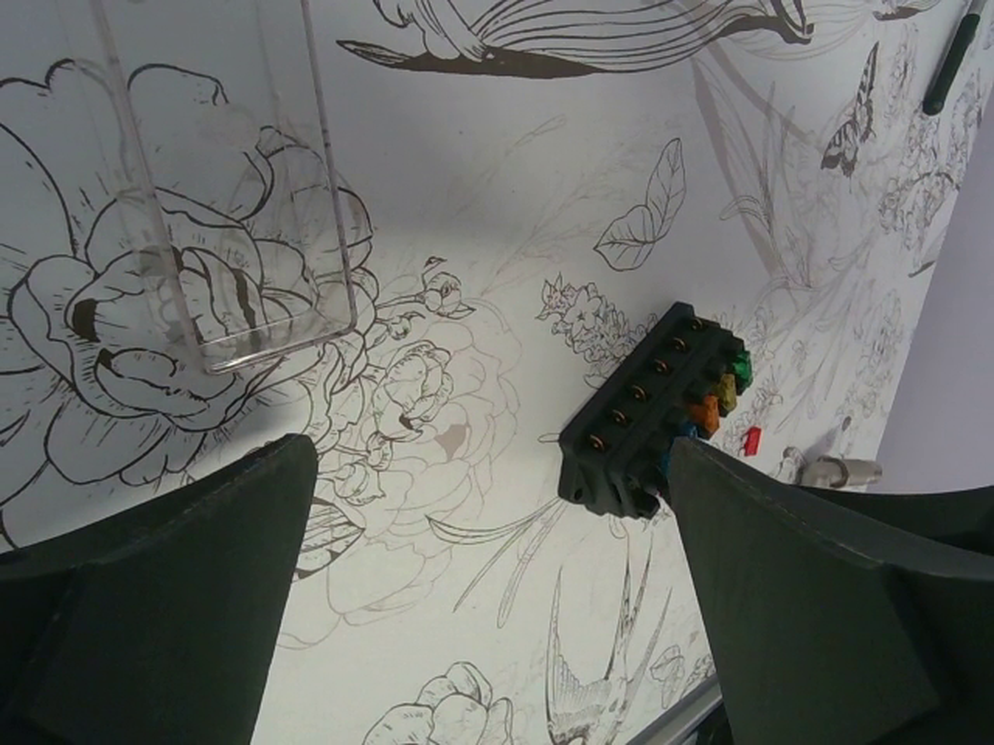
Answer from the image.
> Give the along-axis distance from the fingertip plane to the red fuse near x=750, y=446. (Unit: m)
Approx. 0.133 m.
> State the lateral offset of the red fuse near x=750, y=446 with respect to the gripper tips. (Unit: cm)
17.0 cm to the right.
